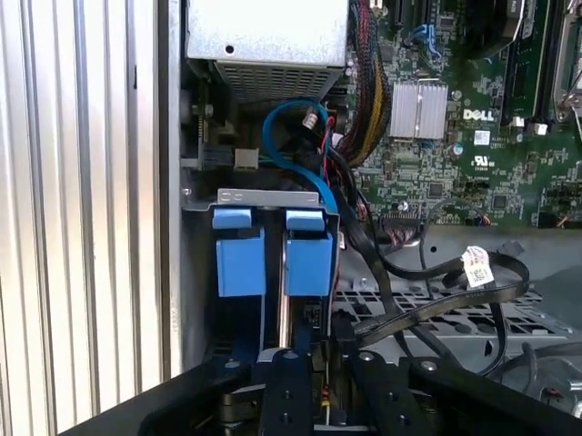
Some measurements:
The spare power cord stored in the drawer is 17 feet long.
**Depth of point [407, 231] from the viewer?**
approximately 0.299m

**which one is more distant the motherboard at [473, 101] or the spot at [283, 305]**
the motherboard

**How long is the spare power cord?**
17 feet

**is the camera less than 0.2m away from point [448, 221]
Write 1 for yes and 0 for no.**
0

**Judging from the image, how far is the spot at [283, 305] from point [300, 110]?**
approximately 0.117m

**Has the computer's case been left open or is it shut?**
Open

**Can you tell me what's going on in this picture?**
A black gripper reaches over the inside of a Dell computer, with a green circuit board, bundles of cables, a metal box and two blue plastic parts in view.

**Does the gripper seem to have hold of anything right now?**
Nothing that can be seen

